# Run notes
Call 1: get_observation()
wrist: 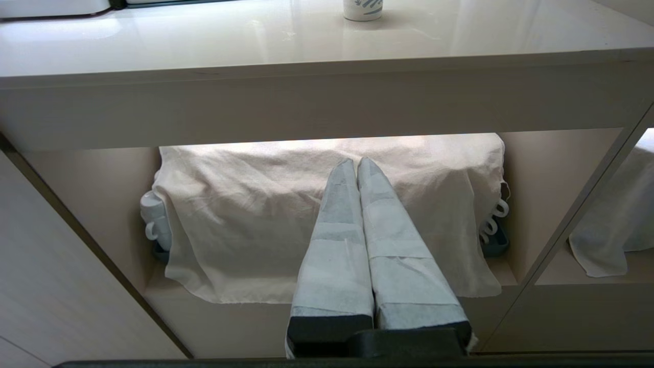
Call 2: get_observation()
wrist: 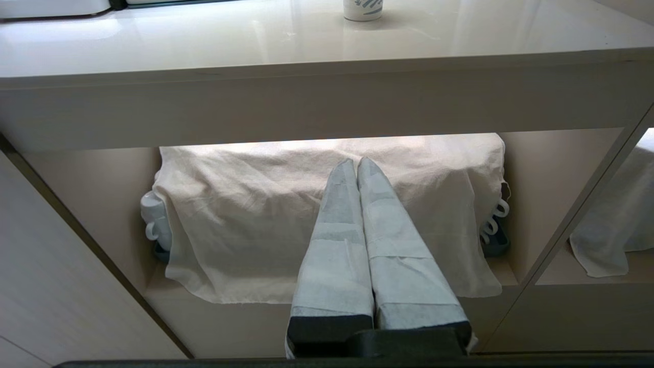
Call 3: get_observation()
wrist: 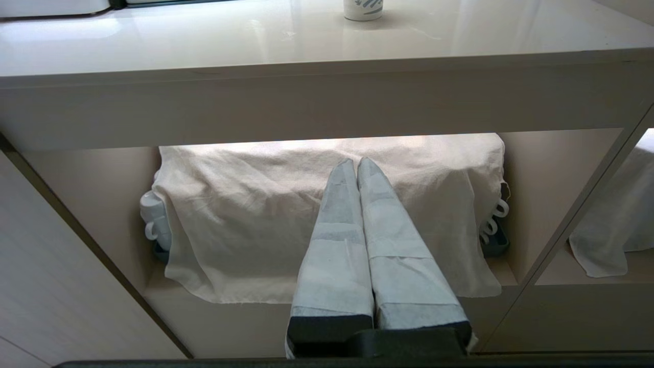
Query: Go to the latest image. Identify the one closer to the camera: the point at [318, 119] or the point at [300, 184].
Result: The point at [318, 119], by the look of it.
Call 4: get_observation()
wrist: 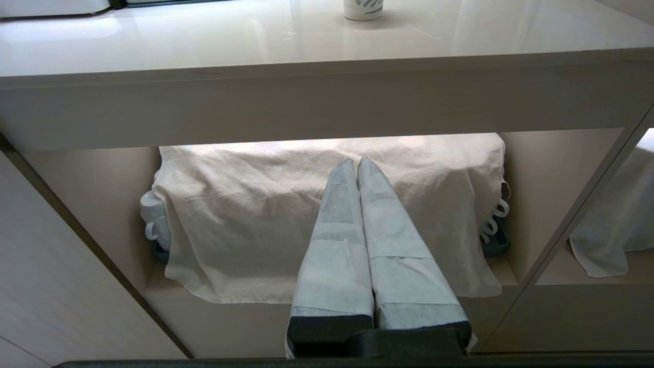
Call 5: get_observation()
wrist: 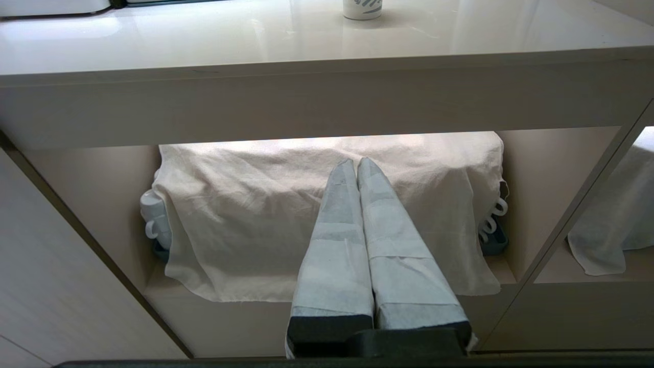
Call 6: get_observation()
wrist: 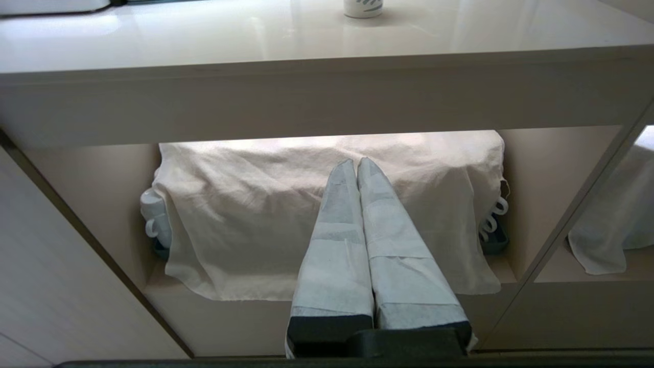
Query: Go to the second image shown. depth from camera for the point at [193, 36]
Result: The point at [193, 36] sits about 444 mm away.
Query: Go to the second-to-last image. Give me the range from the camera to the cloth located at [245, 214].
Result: Looks like 696 mm.
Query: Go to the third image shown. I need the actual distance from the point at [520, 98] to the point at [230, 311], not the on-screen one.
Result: 692 mm or so.
